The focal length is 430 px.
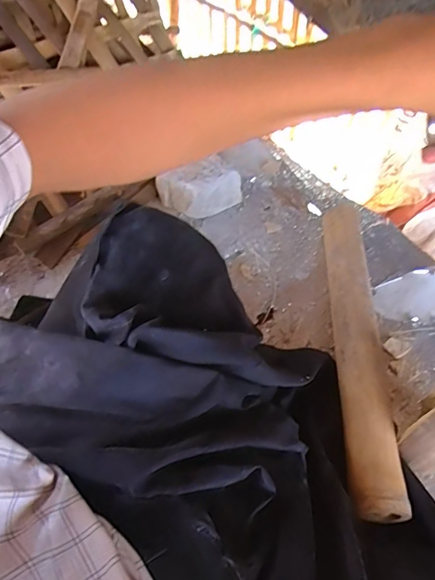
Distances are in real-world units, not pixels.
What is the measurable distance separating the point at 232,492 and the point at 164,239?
33.4cm

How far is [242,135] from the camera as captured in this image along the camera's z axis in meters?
0.28

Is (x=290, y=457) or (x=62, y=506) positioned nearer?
(x=62, y=506)

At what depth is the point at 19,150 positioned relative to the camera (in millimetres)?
289

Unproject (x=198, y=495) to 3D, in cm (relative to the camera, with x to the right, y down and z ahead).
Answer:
(-1.9, 20.3, 43.0)

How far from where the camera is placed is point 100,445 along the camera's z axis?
446mm

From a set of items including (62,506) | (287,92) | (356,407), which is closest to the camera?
(287,92)

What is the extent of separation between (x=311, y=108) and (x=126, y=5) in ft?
3.10

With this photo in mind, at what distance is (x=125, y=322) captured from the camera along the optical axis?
1.590 ft

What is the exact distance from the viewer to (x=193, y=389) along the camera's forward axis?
0.49 metres

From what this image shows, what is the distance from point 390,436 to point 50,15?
102.5cm

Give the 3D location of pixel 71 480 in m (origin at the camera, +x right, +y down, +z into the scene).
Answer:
(-0.144, 0.187, 0.426)

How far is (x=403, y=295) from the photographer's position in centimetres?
78.1

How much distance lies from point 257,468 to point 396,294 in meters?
0.47

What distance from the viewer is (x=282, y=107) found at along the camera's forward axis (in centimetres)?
25.2

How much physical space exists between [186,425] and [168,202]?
19.93 inches

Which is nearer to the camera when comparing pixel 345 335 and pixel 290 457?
pixel 290 457

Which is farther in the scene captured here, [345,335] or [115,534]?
[345,335]

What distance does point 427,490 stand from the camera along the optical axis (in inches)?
23.66

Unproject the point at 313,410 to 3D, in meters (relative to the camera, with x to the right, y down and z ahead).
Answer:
(0.138, 0.174, 0.624)

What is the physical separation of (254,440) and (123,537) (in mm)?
163

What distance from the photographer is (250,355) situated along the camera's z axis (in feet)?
1.69

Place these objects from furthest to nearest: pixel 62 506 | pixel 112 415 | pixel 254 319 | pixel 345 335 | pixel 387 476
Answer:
1. pixel 254 319
2. pixel 345 335
3. pixel 387 476
4. pixel 112 415
5. pixel 62 506
